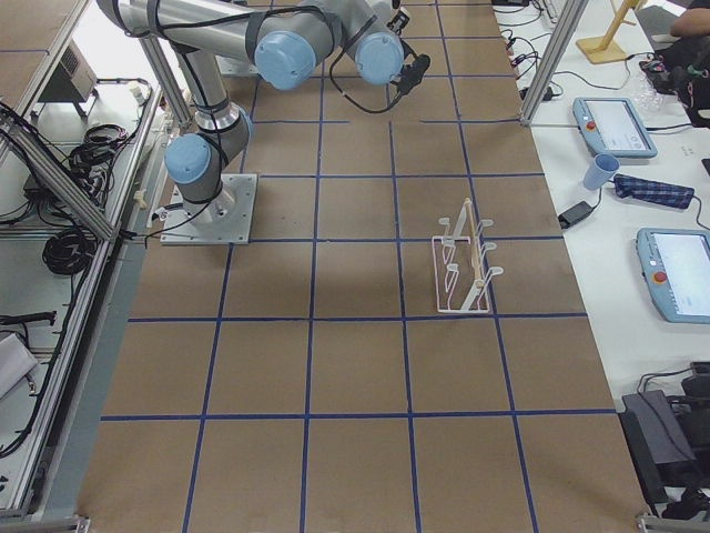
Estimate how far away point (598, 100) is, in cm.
154.0
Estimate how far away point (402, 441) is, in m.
0.916
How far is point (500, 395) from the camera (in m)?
0.963
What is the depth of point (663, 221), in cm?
129.5
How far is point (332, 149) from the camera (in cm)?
135.4
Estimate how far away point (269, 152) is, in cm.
134.6
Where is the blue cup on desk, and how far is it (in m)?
(604, 166), 1.302 m
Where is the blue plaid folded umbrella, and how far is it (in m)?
(625, 185), 1.331 m
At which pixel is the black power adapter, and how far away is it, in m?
(578, 211), 1.289 m
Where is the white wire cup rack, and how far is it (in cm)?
(463, 277), 111.3 cm
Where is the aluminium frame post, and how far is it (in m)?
(570, 21), 1.103 m
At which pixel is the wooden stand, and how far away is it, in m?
(597, 49), 1.713 m
